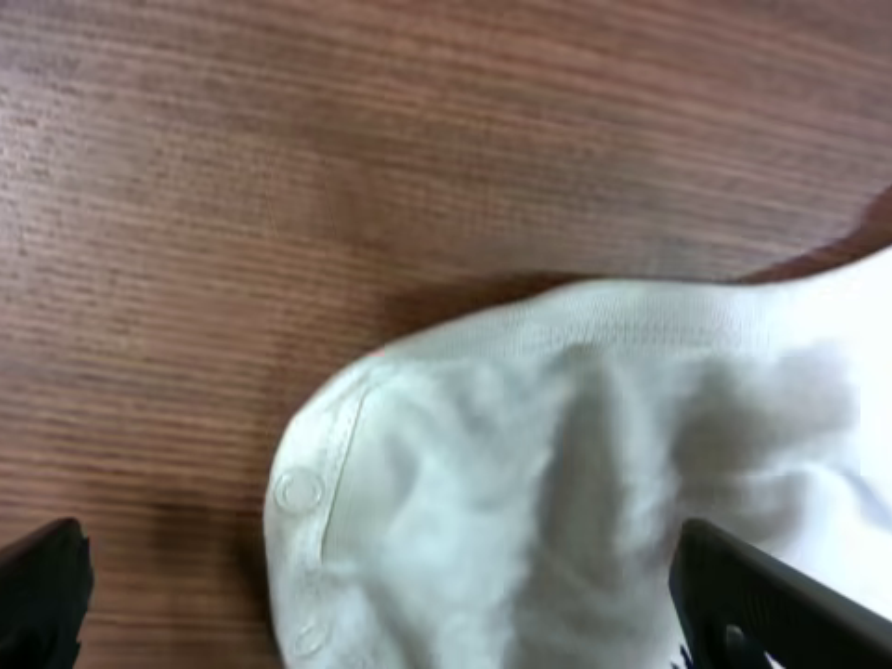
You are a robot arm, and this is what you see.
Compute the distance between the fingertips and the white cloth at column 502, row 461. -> 4.5 cm.
